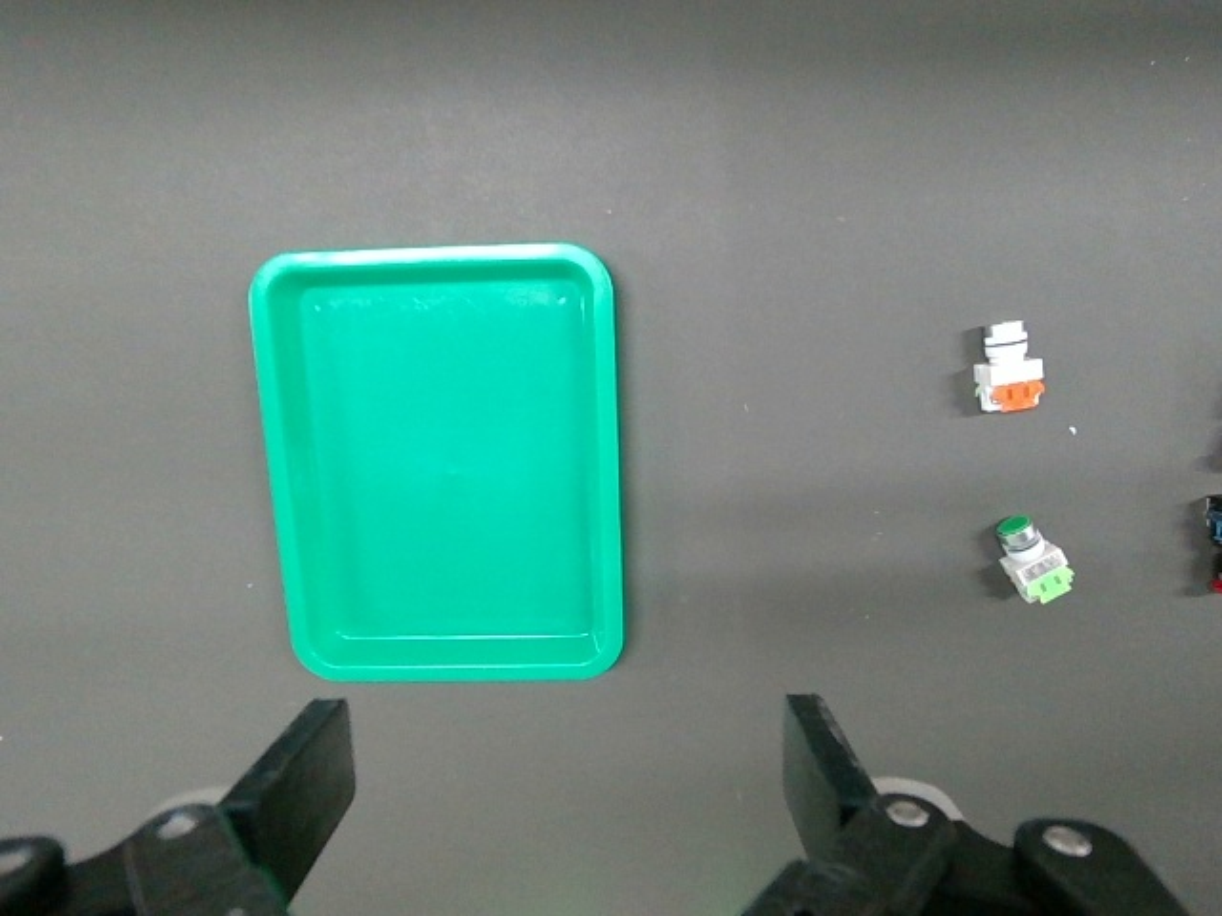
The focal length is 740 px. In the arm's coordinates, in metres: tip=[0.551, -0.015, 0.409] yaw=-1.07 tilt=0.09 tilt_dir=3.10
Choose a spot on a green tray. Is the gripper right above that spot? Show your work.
Green tray: pixel (606, 458)
Where the gripper would land: (629, 457)
Offset right in the picture ≈ -0.016 m
Offset up in the picture ≈ 0.004 m
Picture right, in the arm's axes = (cos(yaw), sin(yaw)) = (cos(-1.07), sin(-1.07)) = (0.480, -0.877)
Picture up, in the arm's axes = (-sin(yaw), cos(yaw)) = (0.877, 0.480)
Move = offset right * picture right + offset up * picture up = -0.016 * (0.480, -0.877) + 0.004 * (0.877, 0.480) = (-0.004, 0.016) m
New position = tip + move = (0.551, -0.015) + (-0.004, 0.016) = (0.547, 0.001) m
Length of the move = sqrt((-0.004)^2 + 0.016^2) = 0.016 m
Lined up (within 0.02 m)? 0.016 < 0.02, so yes
